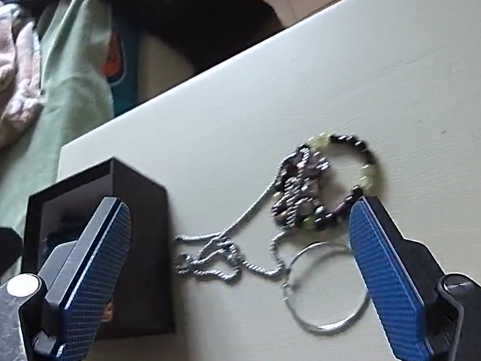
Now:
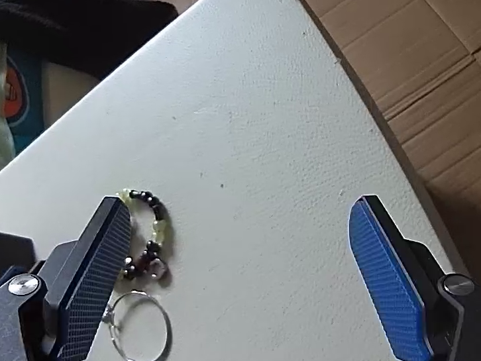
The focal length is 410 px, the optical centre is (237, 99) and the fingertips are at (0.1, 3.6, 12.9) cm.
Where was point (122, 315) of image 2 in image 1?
[302, 271]
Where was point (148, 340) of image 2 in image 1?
[337, 299]
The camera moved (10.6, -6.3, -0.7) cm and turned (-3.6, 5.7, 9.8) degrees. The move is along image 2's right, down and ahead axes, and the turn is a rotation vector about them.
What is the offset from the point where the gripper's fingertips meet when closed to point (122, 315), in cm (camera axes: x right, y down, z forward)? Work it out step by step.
In image 1: (302, 271)
Lens distortion: too large to triangulate
Depth ≈ 23.4 cm
Right of the camera ≈ -7.6 cm
Down from the camera ≈ 14.2 cm
Offset = (right, down, depth) − fingertips = (-7.6, 14.2, 23.4) − (0.1, 3.6, 12.9) = (-7.7, 10.6, 10.5) cm
Between the fingers? no
